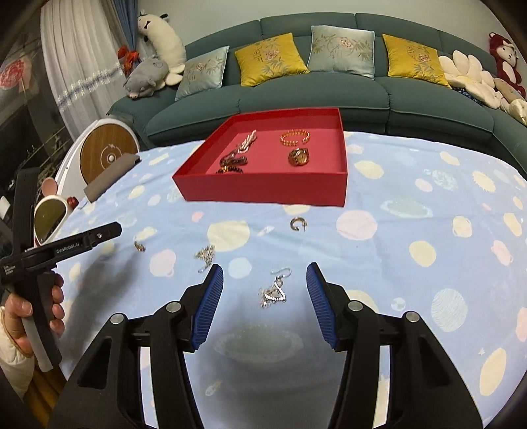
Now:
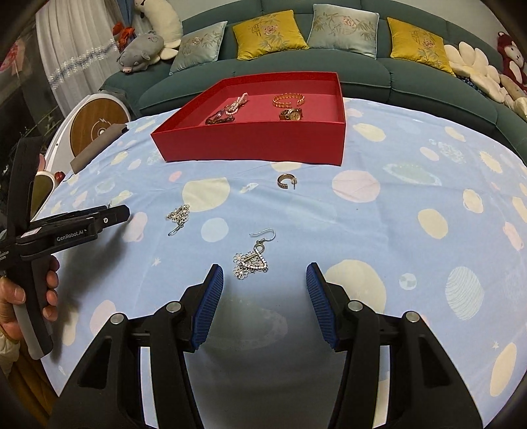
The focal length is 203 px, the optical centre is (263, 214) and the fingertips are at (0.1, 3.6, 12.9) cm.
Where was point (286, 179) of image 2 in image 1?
[297, 222]
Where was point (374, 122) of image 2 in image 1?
[373, 157]
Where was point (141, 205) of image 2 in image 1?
[168, 243]
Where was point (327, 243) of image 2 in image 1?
[332, 276]
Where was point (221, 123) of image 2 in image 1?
[236, 168]
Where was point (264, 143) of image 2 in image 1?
[277, 190]
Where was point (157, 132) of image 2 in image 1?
[177, 175]
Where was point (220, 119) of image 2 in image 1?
[234, 160]
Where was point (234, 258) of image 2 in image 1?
[258, 292]
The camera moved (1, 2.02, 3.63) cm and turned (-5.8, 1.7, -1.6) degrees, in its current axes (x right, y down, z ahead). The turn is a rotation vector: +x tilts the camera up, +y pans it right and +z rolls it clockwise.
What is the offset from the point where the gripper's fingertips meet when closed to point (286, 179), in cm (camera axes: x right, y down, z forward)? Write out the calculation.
In image 1: (297, 222)
Lens distortion: small
Without the rotation = (297, 222) rotated by (5.8, -1.7, 1.6) degrees = (291, 202)
Shift in y = 202 - 179 = 23 px
Pixels from centre = 202 - 214 = -12 px
Depth = (focal length × move down - pixels from centre × move ahead) / shift = (203 × 2.02 - (-12) × 3.63) / 23 = (410.06 - (-43.56)) / 23 = 453.62 / 23 = 19.7 cm
Right of the camera = (x - centre x) × depth / focal length = (286 - 263) × 19.7 / 203 = 2.2 cm
Down from the camera = (y - centre y) × depth / focal length = (179 - 214) × 19.7 / 203 = -3.4 cm
Offset = (right, down, depth) - fingertips = (2.2, -3.4, 19.7) - (0.1, 3.6, 12.9) = (2.1, -7.0, 6.8) cm
Between the fingers? no
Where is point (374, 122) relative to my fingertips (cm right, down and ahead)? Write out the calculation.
In image 1: (373, 157)
Lens distortion: too large to triangulate
Depth ≈ 24.6 cm
Right of the camera ≈ 16.4 cm
Down from the camera ≈ -13.6 cm
Offset = (right, down, depth) - fingertips = (16.4, -13.6, 24.6) - (0.1, 3.6, 12.9) = (16.3, -17.2, 11.7) cm
Between the fingers? no
